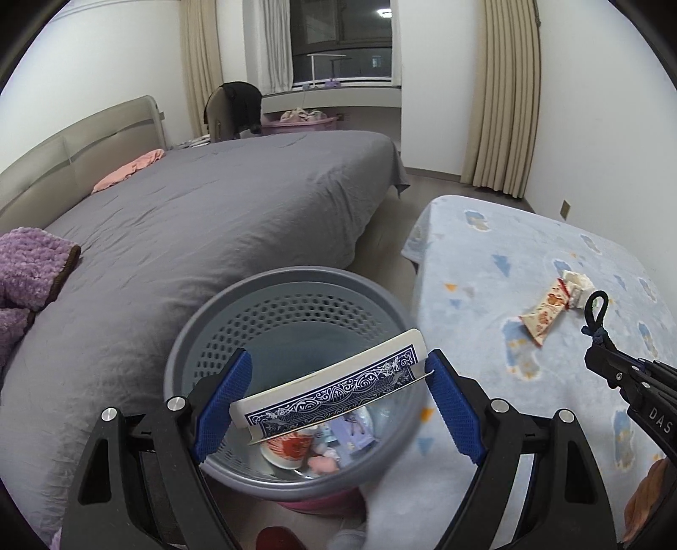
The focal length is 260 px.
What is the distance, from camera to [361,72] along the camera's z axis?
6.769 feet

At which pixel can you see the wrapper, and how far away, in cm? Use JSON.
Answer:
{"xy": [546, 311], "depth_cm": 23.9}

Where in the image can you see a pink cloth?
(127,169)

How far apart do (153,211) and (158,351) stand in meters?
0.47

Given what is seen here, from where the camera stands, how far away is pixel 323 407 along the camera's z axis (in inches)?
3.71

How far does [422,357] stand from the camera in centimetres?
10.6

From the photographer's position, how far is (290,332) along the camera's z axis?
0.38 metres

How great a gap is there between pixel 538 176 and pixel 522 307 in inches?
68.14

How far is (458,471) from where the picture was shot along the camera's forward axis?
0.15 meters

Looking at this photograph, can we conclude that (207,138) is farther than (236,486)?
Yes

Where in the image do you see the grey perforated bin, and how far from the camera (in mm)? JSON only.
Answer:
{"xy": [211, 321], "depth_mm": 293}

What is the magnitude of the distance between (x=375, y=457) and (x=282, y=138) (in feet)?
4.39

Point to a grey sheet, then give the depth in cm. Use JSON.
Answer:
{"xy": [220, 220], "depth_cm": 45.0}

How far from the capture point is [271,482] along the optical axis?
144mm

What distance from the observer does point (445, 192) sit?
5.682 ft

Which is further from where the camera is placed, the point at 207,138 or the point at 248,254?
the point at 207,138

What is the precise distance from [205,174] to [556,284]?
97.1 cm

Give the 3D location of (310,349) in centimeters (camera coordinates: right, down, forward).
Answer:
(-4.5, 10.6, 40.4)

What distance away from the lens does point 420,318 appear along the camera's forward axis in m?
0.28

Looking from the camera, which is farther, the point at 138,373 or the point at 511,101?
the point at 511,101

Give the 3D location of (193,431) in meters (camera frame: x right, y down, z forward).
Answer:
(-0.045, 0.046, 0.061)

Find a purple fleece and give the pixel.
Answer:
[29,270]
